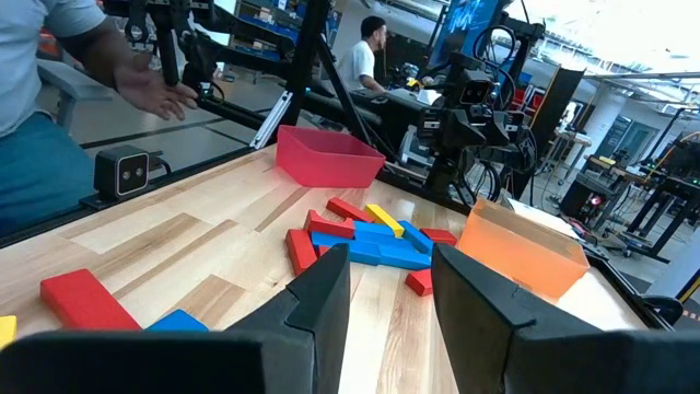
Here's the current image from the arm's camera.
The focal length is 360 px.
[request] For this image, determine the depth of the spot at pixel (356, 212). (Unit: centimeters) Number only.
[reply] 53.6
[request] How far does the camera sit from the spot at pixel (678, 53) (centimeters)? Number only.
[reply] 370.8
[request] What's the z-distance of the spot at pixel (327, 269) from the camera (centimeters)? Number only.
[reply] 8.5
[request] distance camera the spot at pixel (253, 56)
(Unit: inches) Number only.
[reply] 29.3
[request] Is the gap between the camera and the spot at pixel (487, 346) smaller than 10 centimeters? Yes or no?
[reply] Yes
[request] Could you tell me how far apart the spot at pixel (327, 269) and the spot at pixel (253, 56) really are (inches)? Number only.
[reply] 30.0
